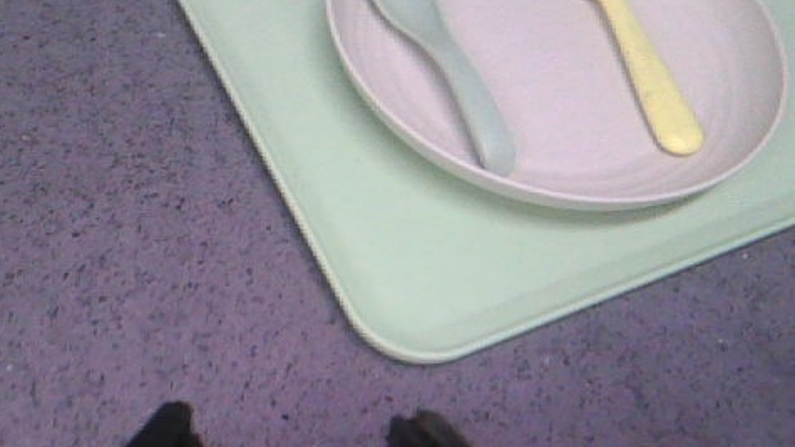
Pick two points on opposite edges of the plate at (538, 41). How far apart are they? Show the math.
Physical span ≈ 21.3 cm
Edges: (342, 60), (784, 60)
Span in pixels = 784 - 342 = 442 px
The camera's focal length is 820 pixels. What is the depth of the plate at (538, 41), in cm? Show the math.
Depth = focal length * physical span / span in pixels = 820 * 21.3 / 442 = 39.5 cm
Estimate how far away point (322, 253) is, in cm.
33.9
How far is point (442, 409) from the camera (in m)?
0.320
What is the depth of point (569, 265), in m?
0.359
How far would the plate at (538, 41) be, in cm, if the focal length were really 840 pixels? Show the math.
Depth = focal length * physical span / span in pixels = 840 * 21.3 / 442 = 40.5 cm
